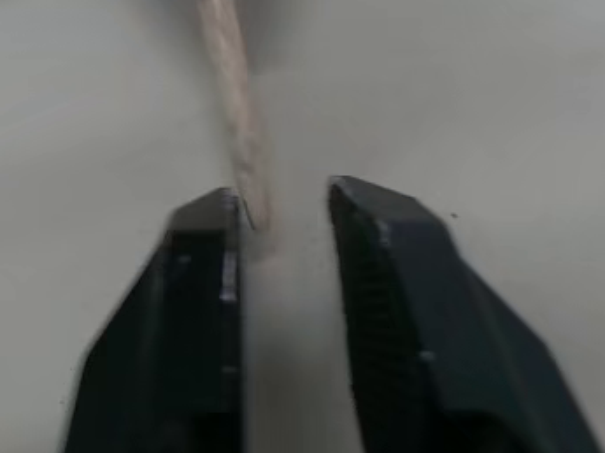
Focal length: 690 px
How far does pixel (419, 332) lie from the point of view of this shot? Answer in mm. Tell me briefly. Roughly 67 mm.
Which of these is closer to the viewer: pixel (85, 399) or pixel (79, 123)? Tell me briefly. It's pixel (85, 399).
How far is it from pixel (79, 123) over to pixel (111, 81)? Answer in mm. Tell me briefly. Estimated: 8 mm.
